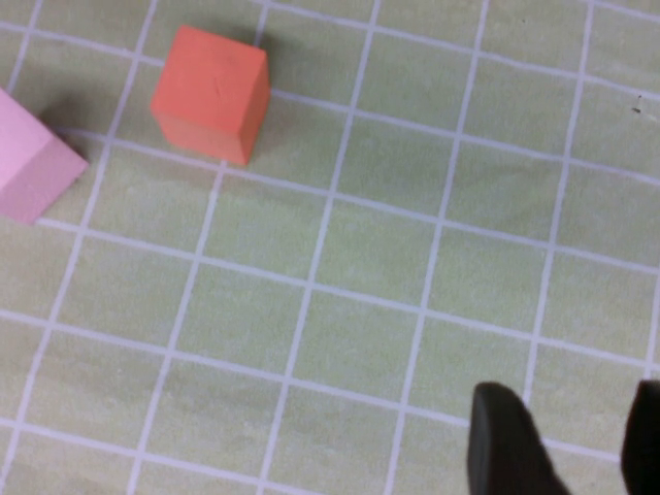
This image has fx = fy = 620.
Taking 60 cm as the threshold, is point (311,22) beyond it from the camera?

No

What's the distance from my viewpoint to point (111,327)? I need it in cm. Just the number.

25.1

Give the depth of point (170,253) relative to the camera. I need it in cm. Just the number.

25.8

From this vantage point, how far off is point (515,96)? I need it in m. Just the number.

0.281

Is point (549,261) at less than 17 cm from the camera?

No

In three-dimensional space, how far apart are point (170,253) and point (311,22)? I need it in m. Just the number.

0.122

